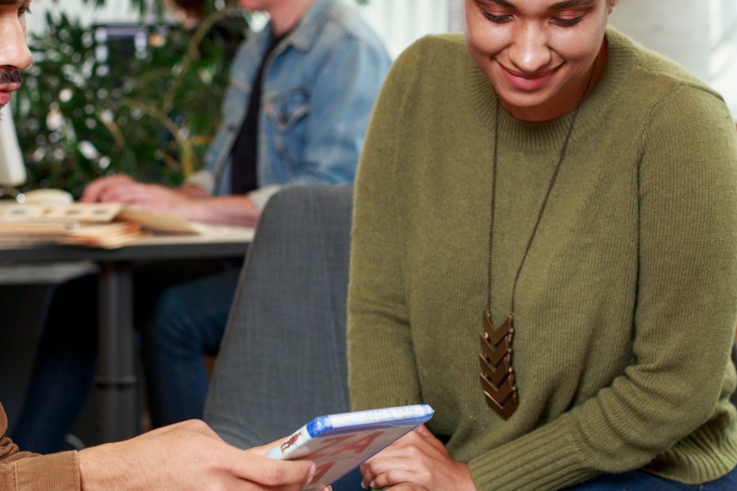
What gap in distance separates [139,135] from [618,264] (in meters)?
3.08

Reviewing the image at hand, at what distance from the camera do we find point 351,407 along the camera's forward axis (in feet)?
5.99

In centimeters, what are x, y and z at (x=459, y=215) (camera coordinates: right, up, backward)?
(10, 3, -172)

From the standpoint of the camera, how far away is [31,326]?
3384mm

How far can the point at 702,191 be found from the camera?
158 centimetres

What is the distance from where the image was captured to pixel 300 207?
6.45 ft

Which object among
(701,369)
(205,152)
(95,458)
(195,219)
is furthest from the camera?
(205,152)

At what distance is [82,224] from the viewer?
8.55ft

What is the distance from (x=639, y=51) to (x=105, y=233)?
1.16 meters

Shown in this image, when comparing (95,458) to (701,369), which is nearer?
(95,458)

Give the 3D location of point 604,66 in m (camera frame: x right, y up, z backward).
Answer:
(0.27, 0.21, -1.69)

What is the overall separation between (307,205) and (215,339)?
1352mm

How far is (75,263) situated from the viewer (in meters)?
3.02

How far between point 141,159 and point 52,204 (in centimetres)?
170

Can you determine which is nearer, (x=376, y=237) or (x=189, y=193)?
(x=376, y=237)

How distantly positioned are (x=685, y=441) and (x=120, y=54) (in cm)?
310

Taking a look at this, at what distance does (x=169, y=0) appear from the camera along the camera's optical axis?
4.61 m

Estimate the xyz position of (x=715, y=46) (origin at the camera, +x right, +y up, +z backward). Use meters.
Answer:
(1.14, 0.65, -4.83)

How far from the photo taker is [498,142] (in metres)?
1.73

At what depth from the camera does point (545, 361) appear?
1.62 m

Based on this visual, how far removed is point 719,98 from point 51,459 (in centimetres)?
87

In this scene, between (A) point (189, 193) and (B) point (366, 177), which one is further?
(A) point (189, 193)

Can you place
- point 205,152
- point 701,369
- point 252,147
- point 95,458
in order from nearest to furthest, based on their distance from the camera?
1. point 95,458
2. point 701,369
3. point 252,147
4. point 205,152
